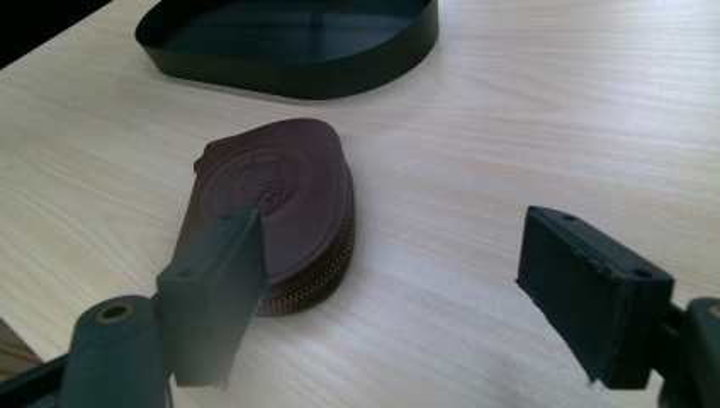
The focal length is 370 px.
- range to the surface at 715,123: 18 cm
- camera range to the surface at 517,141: 20 cm
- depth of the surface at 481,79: 24 cm
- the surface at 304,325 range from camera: 16 cm
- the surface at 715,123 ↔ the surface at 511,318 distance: 15 cm
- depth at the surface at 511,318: 15 cm
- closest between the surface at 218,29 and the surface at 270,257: The surface at 270,257
